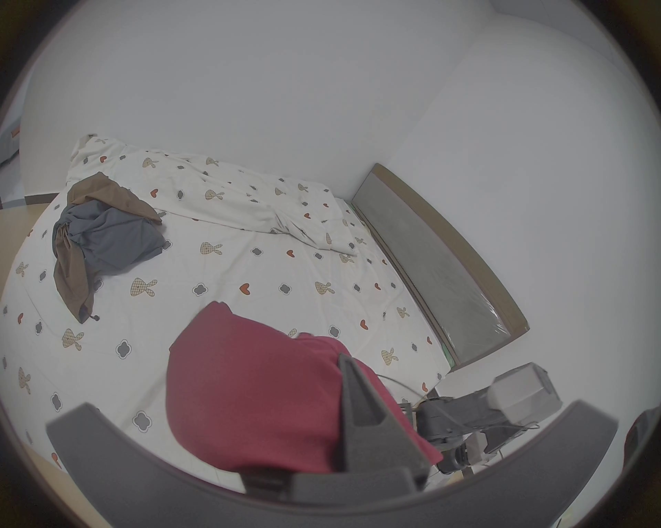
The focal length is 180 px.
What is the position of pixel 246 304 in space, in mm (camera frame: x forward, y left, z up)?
(509, 257, -122)

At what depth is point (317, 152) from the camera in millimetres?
1097

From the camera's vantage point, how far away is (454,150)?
92.9 cm

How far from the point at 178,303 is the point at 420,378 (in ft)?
2.960

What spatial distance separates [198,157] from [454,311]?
1.654 m

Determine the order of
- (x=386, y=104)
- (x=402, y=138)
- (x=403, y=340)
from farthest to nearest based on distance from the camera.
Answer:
(x=402, y=138) > (x=386, y=104) > (x=403, y=340)

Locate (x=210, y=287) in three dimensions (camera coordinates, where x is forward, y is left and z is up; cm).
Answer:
(48.0, 36.6, -7.1)

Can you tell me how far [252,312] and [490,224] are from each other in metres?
1.234

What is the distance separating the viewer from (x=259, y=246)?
2.283 ft

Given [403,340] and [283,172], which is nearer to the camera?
[403,340]

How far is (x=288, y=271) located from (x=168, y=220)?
53.2cm

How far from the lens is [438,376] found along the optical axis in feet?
2.172

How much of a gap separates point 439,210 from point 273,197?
1034 millimetres

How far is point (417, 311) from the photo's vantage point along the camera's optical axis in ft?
3.023

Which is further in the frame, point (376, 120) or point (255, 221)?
point (376, 120)

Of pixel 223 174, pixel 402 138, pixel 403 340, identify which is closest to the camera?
pixel 403 340

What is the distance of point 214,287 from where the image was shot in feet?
1.599

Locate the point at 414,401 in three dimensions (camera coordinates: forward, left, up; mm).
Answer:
(528, -313, -512)

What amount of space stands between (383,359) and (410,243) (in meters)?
0.740

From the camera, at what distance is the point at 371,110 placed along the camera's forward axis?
38.16 inches

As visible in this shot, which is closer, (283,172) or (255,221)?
(255,221)

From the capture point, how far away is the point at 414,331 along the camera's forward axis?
79.8 cm

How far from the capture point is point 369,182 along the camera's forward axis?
1.372m
